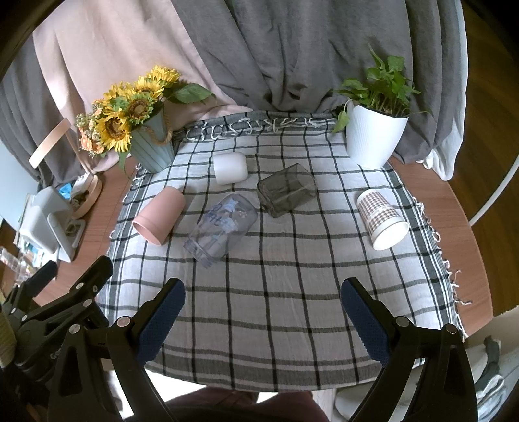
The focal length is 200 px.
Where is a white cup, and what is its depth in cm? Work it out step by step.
Position in the image: (231, 164)
Edge pixels: (214, 170), (246, 165)
Span in the image = sqrt((246 - 214)^2 + (170 - 165)^2) = 32 px
True span: about 6.4 cm
Depth = focal length * true span / span in the image = 200 * 6.4 / 32 = 40.0 cm
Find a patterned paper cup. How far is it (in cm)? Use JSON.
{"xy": [386, 226], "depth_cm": 26.1}
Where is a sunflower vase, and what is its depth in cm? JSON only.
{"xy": [152, 145], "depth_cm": 41.5}
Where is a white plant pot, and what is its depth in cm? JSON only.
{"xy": [373, 134], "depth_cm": 32.9}
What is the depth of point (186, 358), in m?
0.243
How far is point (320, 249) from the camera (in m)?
0.324
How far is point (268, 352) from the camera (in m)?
0.243
